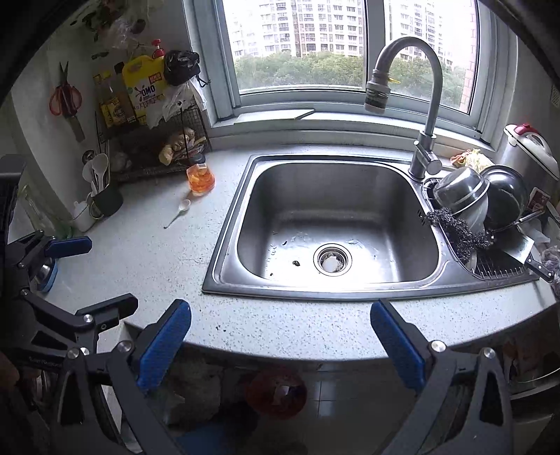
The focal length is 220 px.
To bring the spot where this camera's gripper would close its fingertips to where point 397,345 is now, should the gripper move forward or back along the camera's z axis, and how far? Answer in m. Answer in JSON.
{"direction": "back", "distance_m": 0.050}

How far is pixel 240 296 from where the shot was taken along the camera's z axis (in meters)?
0.288

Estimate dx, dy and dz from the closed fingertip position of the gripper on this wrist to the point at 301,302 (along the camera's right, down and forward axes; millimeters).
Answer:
(25, 51, 146)

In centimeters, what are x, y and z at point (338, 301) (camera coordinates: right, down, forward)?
(7.6, 8.5, 27.0)

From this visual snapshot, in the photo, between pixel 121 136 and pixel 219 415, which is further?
pixel 219 415

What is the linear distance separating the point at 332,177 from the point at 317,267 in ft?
0.770

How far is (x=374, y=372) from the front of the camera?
2.476 ft

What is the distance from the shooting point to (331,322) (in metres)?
0.253

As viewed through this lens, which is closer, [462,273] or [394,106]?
[462,273]

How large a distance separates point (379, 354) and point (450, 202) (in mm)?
328

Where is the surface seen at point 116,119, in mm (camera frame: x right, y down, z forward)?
(-494, -351, 418)

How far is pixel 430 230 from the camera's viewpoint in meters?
0.343

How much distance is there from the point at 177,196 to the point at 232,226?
0.638 feet

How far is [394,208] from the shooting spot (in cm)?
50.8

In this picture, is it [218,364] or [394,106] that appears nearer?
[394,106]

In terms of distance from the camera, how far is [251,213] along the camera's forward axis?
0.444 metres

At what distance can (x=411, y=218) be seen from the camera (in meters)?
0.425

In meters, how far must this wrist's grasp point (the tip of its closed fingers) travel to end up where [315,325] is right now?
0.151

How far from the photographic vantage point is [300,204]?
1.967ft

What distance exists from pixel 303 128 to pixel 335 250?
1.132 feet

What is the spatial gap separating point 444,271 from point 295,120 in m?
0.500

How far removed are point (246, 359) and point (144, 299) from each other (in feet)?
0.654

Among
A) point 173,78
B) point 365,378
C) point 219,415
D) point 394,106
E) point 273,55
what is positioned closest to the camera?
point 173,78

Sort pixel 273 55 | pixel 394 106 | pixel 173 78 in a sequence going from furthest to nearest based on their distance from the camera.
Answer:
pixel 394 106
pixel 273 55
pixel 173 78

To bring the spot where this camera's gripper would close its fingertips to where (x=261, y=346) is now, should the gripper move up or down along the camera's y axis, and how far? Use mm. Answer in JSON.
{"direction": "down", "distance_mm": 99}

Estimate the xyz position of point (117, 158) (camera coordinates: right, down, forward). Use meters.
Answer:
(-0.531, -0.254, 0.500)

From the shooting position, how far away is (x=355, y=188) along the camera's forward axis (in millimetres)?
540
